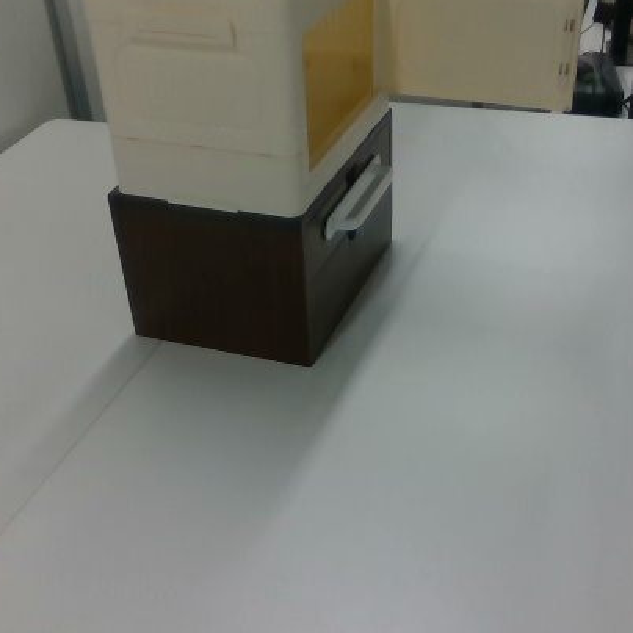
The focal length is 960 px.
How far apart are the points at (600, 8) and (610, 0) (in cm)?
1.3
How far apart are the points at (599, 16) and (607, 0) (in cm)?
1.9
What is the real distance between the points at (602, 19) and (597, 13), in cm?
1.0
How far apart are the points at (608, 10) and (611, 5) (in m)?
0.008
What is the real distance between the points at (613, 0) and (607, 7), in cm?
1.1
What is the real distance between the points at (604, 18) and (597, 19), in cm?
1.1
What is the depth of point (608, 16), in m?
1.14
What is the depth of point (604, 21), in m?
1.14
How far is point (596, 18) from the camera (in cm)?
114.0
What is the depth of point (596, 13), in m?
1.14
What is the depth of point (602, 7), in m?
1.13
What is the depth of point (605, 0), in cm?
112.7
